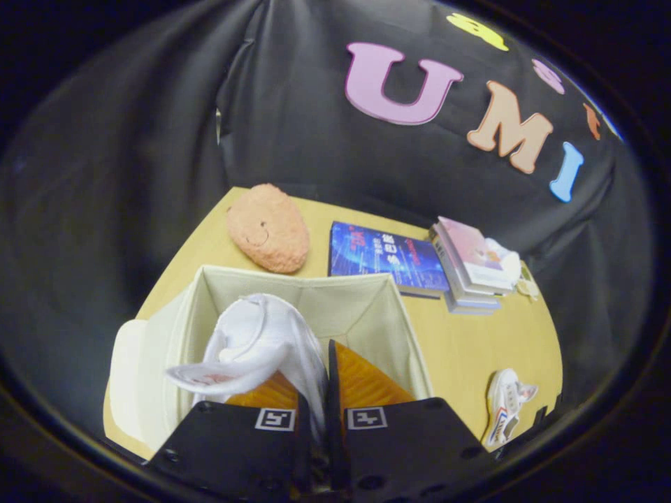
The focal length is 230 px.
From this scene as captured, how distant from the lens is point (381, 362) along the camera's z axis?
218 millimetres

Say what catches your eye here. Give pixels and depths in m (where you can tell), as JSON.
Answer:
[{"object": "white shoe", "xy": [258, 342]}, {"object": "blue book", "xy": [387, 258], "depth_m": 0.467}, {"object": "table", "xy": [471, 342], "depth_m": 0.387}, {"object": "open cream fabric storage box", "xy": [359, 300], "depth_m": 0.258}, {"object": "orange plush toy", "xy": [268, 226], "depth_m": 0.378}]

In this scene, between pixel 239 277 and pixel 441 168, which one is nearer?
pixel 239 277

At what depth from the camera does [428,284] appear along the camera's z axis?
43.7 centimetres

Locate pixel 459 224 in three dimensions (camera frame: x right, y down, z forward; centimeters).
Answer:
(35.3, -9.0, 58.2)

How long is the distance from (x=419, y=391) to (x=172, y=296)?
0.391m

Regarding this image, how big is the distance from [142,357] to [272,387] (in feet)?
0.986

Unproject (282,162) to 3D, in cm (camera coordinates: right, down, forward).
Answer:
(-16.2, -32.3, 65.9)

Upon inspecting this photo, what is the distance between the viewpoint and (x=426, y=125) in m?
0.550

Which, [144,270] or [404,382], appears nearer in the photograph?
[404,382]

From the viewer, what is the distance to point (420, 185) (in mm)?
692

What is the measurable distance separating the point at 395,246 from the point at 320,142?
41.5 cm

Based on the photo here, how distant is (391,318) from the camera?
0.221 m

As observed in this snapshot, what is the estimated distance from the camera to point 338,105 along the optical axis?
1.729 ft

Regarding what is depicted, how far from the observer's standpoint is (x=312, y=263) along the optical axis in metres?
0.455

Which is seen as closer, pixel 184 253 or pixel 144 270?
pixel 184 253

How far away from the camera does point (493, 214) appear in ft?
2.354

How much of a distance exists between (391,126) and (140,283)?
0.933 m
